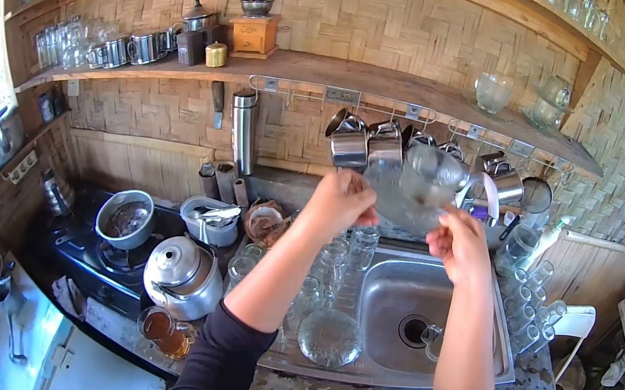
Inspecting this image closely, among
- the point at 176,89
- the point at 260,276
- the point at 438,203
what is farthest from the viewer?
the point at 176,89

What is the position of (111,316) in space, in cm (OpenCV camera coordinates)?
(-60.1, 35.0, 59.7)

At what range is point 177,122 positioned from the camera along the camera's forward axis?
787 millimetres

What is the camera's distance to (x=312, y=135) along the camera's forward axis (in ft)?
2.46

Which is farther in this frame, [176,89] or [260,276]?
[176,89]

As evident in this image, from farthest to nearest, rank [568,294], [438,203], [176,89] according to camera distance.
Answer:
[568,294] > [176,89] > [438,203]

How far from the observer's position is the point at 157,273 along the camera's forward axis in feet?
1.64

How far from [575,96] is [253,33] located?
0.88m

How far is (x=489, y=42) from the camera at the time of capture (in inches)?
20.11

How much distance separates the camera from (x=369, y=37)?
580mm

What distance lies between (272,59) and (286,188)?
0.34m

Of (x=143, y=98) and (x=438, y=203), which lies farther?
(x=143, y=98)

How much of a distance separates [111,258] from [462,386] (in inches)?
35.09

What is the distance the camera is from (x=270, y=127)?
762mm

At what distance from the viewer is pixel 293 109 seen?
71.5cm

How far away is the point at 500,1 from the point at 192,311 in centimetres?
99.8

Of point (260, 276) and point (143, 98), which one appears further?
point (143, 98)

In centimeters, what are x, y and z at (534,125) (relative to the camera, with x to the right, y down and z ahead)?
(53.9, -17.6, 50.5)

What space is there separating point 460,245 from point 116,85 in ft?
3.56

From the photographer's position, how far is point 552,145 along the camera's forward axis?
46.2 centimetres

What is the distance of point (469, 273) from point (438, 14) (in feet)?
1.93

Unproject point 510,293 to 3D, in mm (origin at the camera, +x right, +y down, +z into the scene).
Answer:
(580, 297, 631)

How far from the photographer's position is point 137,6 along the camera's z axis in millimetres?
585
